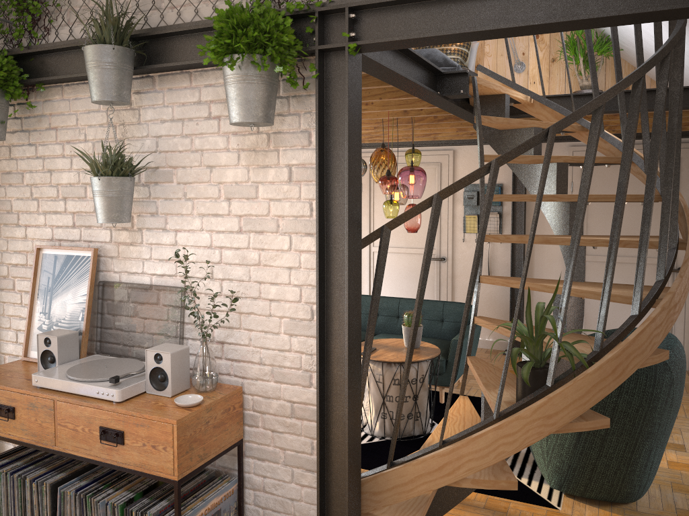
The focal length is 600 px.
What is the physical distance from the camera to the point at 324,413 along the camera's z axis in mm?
2410

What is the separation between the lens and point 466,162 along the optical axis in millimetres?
6892

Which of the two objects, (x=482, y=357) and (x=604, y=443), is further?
(x=482, y=357)

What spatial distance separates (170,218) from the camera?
2737 millimetres

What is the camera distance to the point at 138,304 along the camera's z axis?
2.83m

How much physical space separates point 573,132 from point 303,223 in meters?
2.36

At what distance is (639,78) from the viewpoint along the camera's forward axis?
2.46 m

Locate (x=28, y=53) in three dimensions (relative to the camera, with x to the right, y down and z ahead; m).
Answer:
(-1.56, -0.88, 2.94)

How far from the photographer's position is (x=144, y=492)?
8.18ft

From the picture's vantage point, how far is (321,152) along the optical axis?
91.2 inches

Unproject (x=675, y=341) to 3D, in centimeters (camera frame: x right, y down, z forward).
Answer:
(191, 63, 344)

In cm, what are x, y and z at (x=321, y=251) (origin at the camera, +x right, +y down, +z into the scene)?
(-9, 7, 235)

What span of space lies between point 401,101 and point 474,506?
2.60 metres

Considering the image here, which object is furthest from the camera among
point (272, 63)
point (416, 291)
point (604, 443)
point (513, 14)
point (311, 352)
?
point (416, 291)

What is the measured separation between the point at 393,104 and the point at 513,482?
259 cm

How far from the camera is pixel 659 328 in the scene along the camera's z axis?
250cm

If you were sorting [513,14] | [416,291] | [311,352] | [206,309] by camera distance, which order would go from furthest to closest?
1. [416,291]
2. [206,309]
3. [311,352]
4. [513,14]

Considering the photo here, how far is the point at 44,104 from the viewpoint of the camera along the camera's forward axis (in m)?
3.03

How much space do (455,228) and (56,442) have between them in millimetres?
5238

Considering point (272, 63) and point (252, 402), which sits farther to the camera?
point (252, 402)

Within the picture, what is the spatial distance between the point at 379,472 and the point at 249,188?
52.4 inches

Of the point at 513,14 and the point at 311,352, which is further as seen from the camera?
the point at 311,352

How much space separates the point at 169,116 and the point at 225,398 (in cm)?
127
